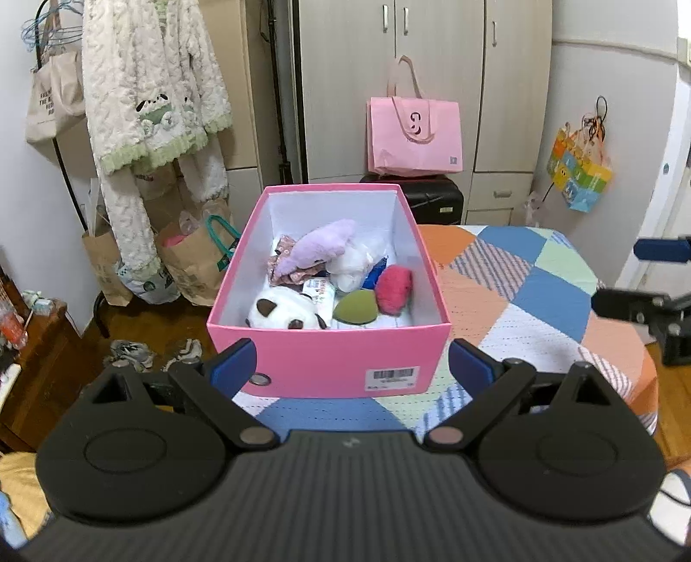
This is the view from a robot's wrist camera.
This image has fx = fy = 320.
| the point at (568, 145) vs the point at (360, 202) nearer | The point at (360, 202). |
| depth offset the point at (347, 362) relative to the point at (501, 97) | -0.788 meters. |
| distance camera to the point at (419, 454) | 0.052 meters. |
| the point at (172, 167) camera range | 1.138 meters. |
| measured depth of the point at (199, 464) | 0.047 meters. |
